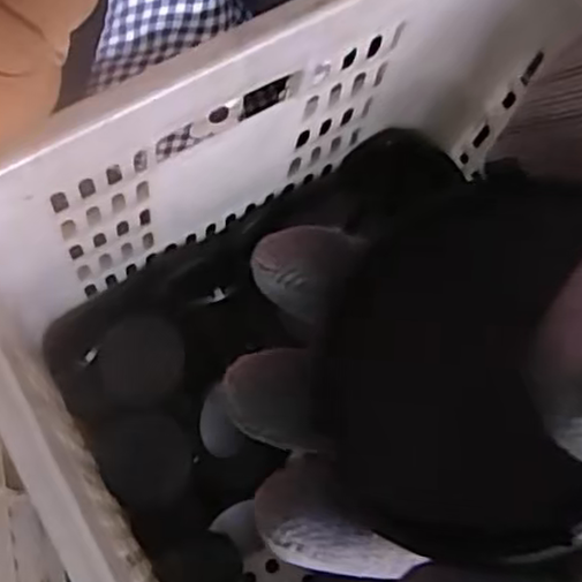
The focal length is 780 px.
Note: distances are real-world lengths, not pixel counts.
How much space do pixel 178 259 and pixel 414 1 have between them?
230mm

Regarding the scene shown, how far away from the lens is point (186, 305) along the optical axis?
0.551 m

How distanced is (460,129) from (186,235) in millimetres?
199

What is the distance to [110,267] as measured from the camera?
52.5 centimetres

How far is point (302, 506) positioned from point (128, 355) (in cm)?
41.1

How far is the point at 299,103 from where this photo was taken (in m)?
0.476

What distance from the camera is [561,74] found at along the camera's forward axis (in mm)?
177

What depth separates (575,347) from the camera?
0.099 metres

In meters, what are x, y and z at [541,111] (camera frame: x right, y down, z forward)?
(0.051, -0.037, 0.180)

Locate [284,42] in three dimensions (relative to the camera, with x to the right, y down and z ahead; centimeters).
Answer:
(-0.6, -12.3, 40.7)

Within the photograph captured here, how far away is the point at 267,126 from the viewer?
484 millimetres

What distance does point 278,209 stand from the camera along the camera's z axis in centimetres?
59.0

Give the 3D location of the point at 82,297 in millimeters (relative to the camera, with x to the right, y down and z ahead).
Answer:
(-152, 5, 550)

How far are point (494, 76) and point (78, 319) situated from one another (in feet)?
1.031

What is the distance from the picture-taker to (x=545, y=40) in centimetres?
46.5

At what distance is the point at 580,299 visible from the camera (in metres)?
0.104
